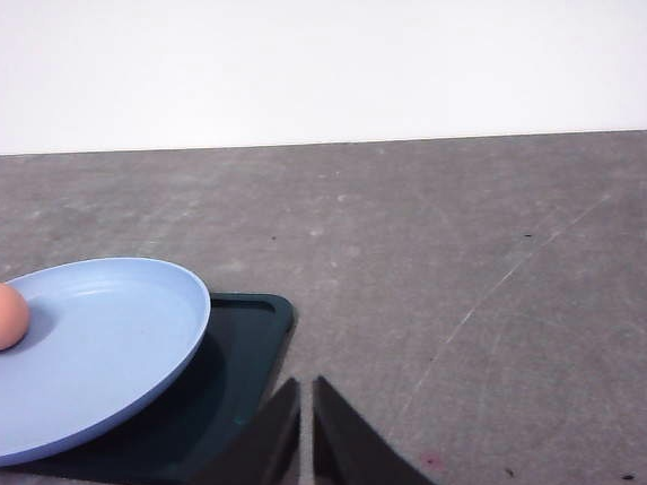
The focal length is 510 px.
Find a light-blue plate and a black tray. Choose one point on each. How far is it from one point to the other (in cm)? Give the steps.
Light-blue plate: pixel (117, 325), depth: about 36.3 cm
Black tray: pixel (160, 447), depth: about 27.2 cm
Difference in the image plane: about 7.8 cm
Depth difference = 36.3 - 27.2 = 9.1 cm
Straight-line distance = sqrt(difference in the image plane^2 + depth difference^2) = sqrt(7.8^2 + 9.1^2) = 12.0 cm
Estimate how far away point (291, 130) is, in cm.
70.5
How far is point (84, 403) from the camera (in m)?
0.30
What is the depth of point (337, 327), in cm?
35.4
